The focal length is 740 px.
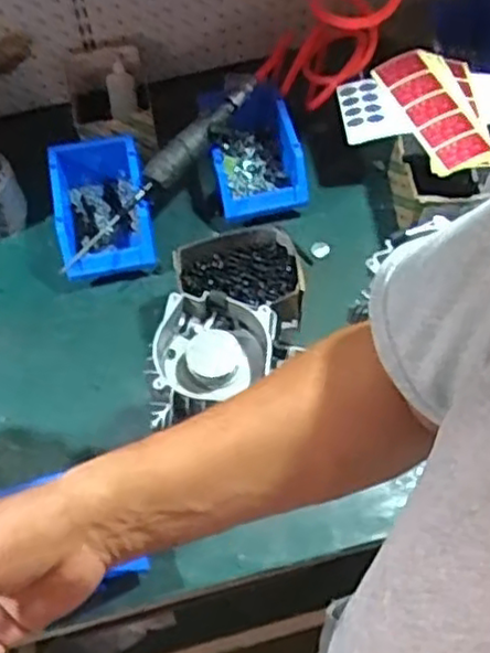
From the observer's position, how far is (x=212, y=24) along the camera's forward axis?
1.161m

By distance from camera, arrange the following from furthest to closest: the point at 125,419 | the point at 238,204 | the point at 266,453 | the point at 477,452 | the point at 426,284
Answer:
1. the point at 238,204
2. the point at 125,419
3. the point at 266,453
4. the point at 426,284
5. the point at 477,452

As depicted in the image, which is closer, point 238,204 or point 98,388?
point 98,388

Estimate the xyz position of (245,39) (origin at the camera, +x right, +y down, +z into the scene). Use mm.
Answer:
(0, -451, 1199)

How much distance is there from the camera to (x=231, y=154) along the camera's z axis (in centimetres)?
110.3

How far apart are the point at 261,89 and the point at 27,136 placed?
1.105 ft

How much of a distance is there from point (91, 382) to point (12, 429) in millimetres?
111

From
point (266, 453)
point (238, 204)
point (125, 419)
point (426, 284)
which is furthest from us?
point (238, 204)

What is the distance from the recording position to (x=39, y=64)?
1110mm

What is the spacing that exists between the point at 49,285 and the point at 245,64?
0.511 m

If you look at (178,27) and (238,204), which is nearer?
(238,204)

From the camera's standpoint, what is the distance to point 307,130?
1157 mm

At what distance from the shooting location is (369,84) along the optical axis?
3.436 feet

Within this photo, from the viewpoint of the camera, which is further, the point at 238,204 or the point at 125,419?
the point at 238,204

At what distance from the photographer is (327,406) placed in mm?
429

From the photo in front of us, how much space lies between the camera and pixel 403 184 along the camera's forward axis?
98.4cm

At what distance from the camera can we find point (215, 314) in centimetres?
74.4

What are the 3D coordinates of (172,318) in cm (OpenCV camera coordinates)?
(-7.4, -0.8, 75.8)

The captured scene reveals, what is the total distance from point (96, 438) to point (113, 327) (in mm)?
160

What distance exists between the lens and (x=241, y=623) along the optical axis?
1.317 meters

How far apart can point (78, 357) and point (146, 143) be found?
33.1 cm

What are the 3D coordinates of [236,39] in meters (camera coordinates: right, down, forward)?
(-0.014, -0.450, 1.195)

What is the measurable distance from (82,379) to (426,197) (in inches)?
19.02
